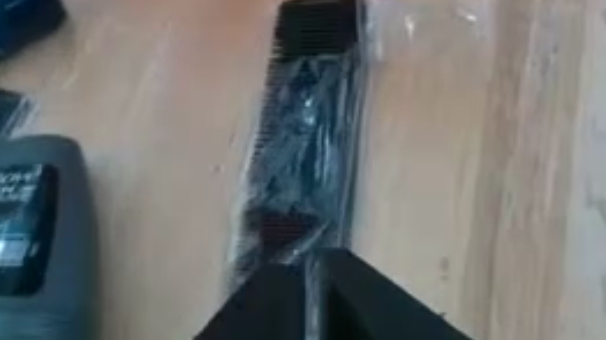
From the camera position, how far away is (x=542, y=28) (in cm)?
22.6

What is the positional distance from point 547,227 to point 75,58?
15.6cm

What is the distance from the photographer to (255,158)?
0.697 feet

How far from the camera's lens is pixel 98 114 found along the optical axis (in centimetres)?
23.1

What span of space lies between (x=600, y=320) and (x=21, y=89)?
184mm

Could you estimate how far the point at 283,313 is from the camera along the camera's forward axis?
0.277 feet

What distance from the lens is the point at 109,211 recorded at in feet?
0.69

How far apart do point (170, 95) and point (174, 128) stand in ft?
0.04

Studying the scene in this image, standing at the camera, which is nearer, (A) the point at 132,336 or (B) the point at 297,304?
(B) the point at 297,304

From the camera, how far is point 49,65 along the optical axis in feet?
0.81

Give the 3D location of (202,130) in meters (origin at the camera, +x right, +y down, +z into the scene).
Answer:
(-0.030, -0.012, 0.222)

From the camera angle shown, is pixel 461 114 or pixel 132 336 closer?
pixel 132 336

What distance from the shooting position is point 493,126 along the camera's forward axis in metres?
0.21

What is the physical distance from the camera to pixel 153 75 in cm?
23.7

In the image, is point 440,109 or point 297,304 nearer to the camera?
point 297,304

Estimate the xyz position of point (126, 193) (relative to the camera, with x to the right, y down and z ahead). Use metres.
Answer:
(-0.051, 0.007, 0.212)

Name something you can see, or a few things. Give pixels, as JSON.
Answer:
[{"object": "clear sleeve", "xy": [301, 126]}]
